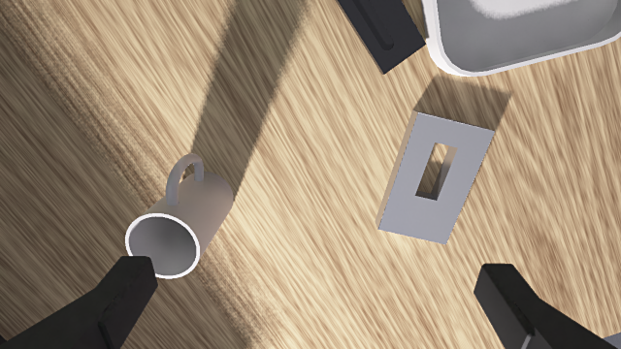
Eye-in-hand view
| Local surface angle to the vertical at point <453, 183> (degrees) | 90 deg |
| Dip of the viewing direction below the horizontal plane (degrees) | 71 deg |
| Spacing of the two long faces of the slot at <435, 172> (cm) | 2.5 cm |
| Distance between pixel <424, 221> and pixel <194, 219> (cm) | 24.8 cm |
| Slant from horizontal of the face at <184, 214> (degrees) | 90 deg |
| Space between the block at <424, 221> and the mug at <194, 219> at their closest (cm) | 17.4 cm |
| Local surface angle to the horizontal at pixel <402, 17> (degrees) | 0 deg |
